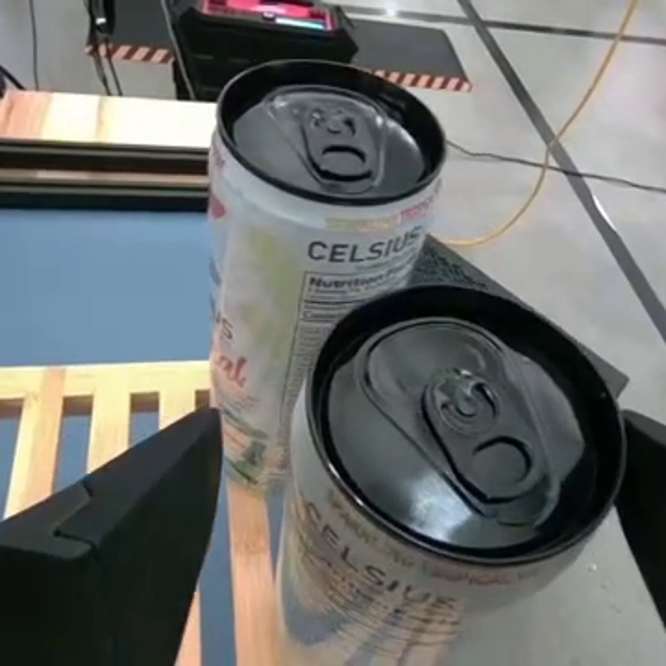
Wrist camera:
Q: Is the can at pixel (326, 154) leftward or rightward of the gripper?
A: left
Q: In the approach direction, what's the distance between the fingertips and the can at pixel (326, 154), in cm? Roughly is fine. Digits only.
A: 5
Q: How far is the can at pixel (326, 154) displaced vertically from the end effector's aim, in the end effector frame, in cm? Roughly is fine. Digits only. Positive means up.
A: 5
